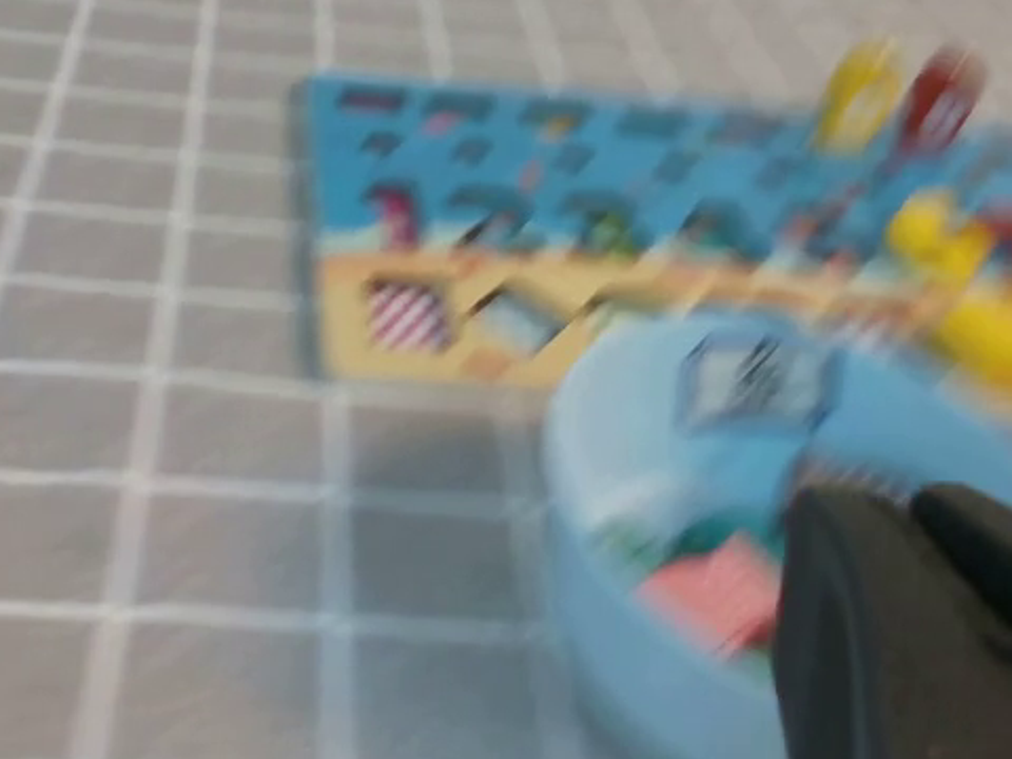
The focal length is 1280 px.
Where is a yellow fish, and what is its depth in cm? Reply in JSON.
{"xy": [861, 95], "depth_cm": 50.0}
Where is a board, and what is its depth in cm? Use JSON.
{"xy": [372, 148], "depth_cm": 44.7}
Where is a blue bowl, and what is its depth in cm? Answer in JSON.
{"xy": [623, 696], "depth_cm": 26.0}
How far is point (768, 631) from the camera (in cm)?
27.0
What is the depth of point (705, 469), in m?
0.33
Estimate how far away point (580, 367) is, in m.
0.29
